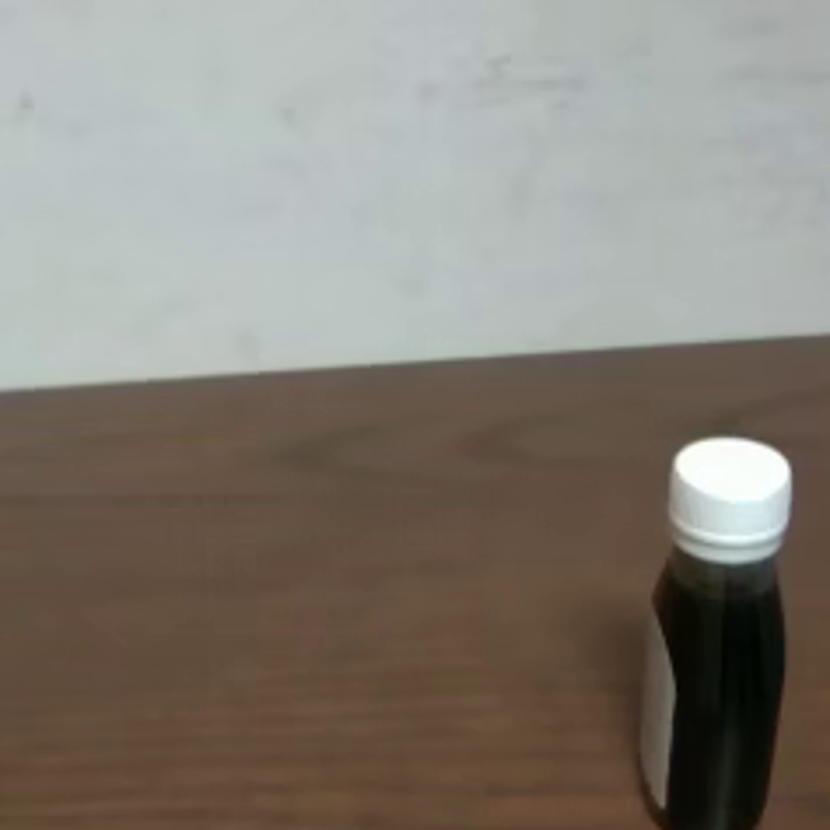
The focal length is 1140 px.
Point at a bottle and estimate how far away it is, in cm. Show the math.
Position in the image: (719, 625)
Endpoints: (648, 636), (781, 648)
Span in pixels = sqrt((781 - 648)^2 + (648 - 636)^2) = 134 px
True span ≈ 3.4 cm
Distance = focal length * true span / span in pixels = 1140 * 3.4 / 134 = 28.9 cm
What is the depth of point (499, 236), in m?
0.585
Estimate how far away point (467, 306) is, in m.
0.603
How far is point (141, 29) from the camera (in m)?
0.519
